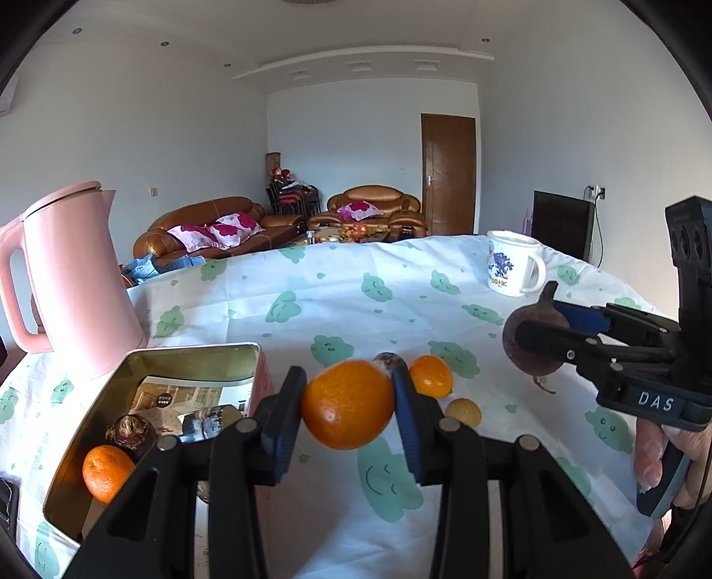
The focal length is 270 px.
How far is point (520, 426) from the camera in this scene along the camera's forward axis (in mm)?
174

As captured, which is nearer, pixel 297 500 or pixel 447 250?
pixel 297 500

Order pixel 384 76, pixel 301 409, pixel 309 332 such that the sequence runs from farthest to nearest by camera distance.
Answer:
pixel 384 76, pixel 309 332, pixel 301 409

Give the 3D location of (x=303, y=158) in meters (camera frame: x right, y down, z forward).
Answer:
(-0.761, -2.454, 4.073)

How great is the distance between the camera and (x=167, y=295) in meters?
0.353

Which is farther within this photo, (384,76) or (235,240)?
(384,76)

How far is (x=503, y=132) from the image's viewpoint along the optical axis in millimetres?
2491

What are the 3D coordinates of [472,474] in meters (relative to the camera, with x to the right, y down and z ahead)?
(0.032, 0.043, 0.054)

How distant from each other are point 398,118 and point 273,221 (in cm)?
256.8

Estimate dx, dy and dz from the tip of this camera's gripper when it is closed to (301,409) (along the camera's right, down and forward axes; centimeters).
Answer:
(-1.8, 0.6, -3.1)

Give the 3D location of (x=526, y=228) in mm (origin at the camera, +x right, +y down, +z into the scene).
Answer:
(1543, -660, 1933)

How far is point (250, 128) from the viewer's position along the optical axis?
11.465 feet

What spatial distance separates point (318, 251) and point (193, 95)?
356.3 cm

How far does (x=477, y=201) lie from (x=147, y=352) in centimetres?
463.5

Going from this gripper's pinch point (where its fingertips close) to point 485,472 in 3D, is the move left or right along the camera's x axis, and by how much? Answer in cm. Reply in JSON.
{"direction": "right", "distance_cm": 3.6}

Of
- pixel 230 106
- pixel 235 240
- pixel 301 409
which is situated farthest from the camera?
pixel 230 106

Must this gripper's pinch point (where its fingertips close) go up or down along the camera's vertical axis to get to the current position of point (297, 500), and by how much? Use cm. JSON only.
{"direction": "down", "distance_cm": 9.0}

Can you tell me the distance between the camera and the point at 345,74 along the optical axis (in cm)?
314.1

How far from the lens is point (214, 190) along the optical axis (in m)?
3.022

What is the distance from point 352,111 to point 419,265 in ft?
14.336

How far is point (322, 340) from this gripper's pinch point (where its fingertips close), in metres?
0.180

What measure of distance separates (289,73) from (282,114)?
88.9 centimetres

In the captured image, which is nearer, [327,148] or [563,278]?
[563,278]

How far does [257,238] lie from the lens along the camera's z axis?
275.6 centimetres

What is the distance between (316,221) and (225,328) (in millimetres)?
3362

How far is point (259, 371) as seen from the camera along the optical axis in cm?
19.2

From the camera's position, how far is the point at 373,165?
3.922 m
